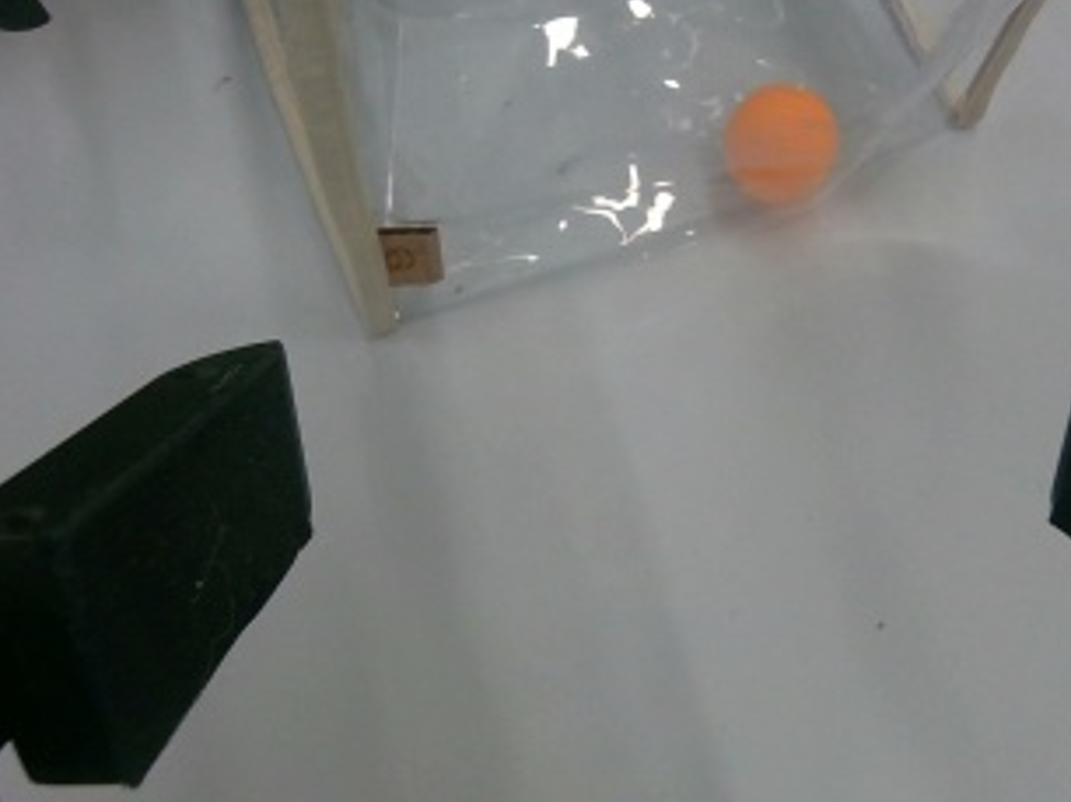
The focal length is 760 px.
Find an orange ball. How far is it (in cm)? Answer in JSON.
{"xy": [782, 124], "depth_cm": 26.4}
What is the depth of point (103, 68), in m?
0.293
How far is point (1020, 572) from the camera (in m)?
0.262
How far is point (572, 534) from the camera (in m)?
0.258
